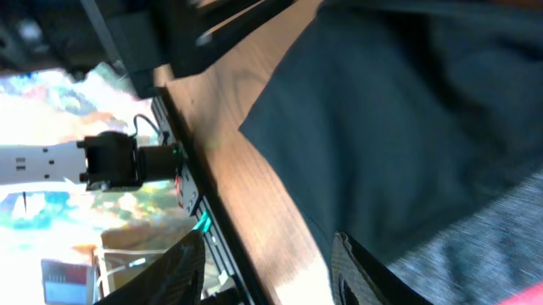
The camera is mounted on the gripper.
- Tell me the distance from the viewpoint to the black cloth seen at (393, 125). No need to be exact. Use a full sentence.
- Seen from the camera, the black cloth seen at (393, 125) lies at a depth of 21 cm.
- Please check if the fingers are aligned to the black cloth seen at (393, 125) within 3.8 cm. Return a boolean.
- False
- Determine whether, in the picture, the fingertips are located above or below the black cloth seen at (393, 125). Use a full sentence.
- In the picture, the fingertips are below the black cloth seen at (393, 125).
